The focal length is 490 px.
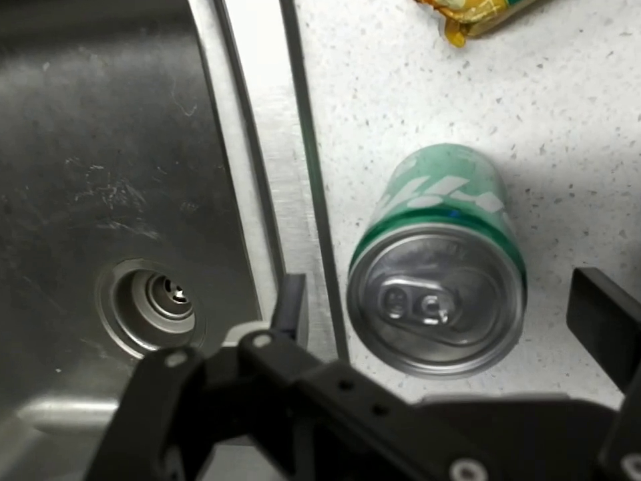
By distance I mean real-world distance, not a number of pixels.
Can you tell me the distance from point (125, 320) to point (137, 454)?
18.21 inches

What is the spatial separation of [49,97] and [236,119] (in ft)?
0.829

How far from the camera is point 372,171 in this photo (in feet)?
0.793

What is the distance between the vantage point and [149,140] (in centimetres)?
40.9

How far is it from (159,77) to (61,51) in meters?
0.083

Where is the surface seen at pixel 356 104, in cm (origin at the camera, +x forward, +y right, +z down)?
(23.1, 1.7, -6.5)

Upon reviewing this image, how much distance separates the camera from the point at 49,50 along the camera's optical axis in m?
0.394

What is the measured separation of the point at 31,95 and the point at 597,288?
0.448 m

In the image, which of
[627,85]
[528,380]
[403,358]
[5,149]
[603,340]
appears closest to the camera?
[603,340]

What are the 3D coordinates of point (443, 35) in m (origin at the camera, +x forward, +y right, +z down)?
(0.210, 0.054, -0.090)

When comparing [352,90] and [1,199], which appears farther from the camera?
[1,199]

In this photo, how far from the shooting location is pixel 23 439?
54.4 centimetres

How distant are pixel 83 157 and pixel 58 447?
0.314m

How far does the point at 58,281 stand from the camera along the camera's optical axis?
49.6cm

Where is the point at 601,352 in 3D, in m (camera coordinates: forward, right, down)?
(0.138, 0.081, 0.032)

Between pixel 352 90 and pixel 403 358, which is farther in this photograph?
pixel 352 90

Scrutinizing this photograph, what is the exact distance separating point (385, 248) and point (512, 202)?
114mm

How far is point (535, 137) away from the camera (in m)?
0.217

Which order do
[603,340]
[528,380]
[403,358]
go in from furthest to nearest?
1. [528,380]
2. [403,358]
3. [603,340]

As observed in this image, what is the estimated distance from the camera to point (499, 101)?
21.5 centimetres

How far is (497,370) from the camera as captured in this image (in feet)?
0.876

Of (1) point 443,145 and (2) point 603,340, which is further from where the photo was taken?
(1) point 443,145

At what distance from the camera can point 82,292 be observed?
19.49 inches
